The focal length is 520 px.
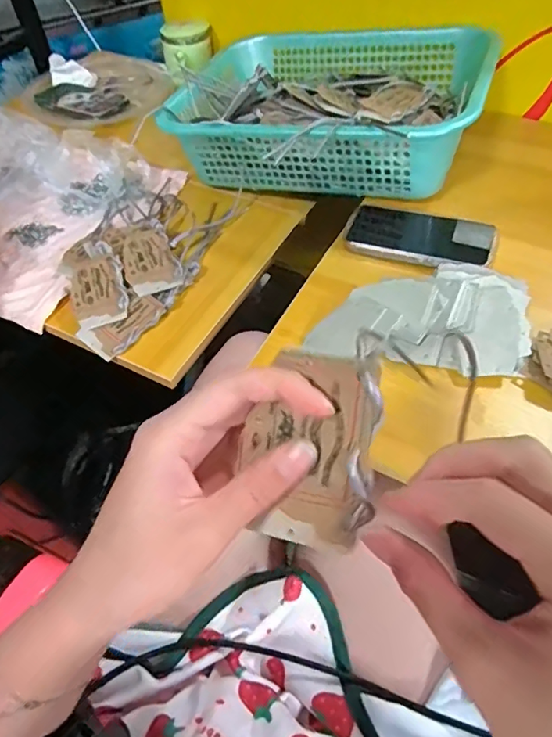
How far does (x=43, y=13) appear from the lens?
1.510 metres

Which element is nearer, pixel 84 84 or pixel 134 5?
pixel 84 84

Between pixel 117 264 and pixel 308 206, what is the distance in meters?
0.273

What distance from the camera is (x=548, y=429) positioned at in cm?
43.1

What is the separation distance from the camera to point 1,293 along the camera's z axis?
603 mm

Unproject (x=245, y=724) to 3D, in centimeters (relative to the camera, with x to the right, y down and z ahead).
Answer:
(-1.7, 20.7, 30.1)

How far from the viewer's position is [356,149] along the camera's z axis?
57.5 centimetres

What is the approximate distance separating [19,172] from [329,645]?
692 millimetres

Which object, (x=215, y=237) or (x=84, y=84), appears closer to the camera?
(x=215, y=237)

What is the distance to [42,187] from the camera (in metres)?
0.699

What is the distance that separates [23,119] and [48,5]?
1144 millimetres

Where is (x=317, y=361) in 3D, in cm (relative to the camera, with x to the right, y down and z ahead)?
(1.7, -0.3, 21.3)

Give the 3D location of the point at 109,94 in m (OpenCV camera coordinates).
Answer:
(-0.282, -0.463, 0.874)

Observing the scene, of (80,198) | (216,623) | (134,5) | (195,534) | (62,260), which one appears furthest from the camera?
(134,5)

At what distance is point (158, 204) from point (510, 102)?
1.713ft

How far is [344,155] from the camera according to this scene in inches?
23.12

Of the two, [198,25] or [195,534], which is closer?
[195,534]

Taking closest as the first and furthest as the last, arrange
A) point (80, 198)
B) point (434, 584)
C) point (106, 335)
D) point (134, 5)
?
1. point (434, 584)
2. point (106, 335)
3. point (80, 198)
4. point (134, 5)

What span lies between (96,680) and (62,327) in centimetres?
35.6

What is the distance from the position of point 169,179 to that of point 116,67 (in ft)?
1.319

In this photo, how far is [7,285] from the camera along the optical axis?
60.8cm

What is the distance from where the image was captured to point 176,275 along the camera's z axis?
58.5 cm

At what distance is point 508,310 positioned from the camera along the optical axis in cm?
47.2
